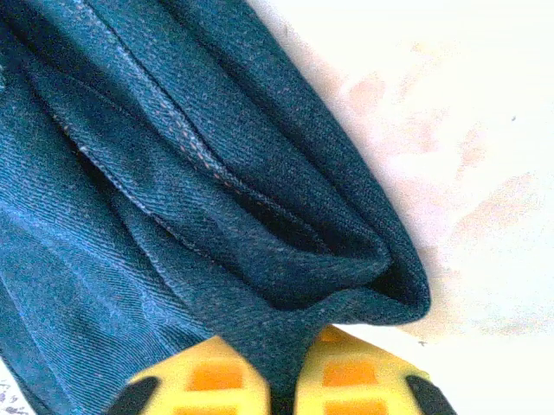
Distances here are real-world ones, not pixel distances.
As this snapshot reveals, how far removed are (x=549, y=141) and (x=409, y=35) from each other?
3.0 centimetres

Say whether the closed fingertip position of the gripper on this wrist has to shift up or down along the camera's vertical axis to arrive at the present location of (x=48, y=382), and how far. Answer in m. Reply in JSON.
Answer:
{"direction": "down", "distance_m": 0.040}

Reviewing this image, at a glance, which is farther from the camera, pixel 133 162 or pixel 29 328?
pixel 29 328

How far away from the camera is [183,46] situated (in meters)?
0.08

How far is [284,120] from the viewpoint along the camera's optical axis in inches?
3.07

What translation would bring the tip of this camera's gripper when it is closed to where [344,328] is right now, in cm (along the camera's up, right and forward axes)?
(0.1, 1.9, 0.7)

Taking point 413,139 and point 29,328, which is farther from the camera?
point 29,328

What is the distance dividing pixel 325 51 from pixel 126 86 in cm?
5.0

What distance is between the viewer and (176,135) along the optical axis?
0.268 feet

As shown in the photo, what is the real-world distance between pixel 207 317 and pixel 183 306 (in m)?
0.01

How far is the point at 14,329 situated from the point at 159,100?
137 mm

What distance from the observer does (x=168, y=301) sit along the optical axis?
9.0 centimetres

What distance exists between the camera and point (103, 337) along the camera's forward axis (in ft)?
0.41

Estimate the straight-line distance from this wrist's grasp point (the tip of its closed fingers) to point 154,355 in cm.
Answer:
4.8

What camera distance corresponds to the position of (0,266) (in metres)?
0.13

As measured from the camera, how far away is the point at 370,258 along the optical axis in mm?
79

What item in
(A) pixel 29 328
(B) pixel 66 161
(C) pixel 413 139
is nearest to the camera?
(C) pixel 413 139

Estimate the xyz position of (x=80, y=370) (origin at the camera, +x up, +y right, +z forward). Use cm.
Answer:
(-6.1, -7.5, 12.8)

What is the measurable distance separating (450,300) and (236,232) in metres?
0.05

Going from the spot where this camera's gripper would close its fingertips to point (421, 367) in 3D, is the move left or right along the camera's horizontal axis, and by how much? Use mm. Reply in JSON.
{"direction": "right", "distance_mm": 38}

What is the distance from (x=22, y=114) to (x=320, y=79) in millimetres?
77

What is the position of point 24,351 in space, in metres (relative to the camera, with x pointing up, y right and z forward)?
(-0.063, -0.113, 0.150)

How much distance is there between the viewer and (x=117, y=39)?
7.9cm

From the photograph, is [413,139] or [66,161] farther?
[66,161]

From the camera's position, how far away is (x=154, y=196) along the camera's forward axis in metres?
0.09

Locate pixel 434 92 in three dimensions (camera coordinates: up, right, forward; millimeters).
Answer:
(22, 29, 63)

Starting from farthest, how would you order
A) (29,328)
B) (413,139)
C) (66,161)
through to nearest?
(29,328) → (66,161) → (413,139)
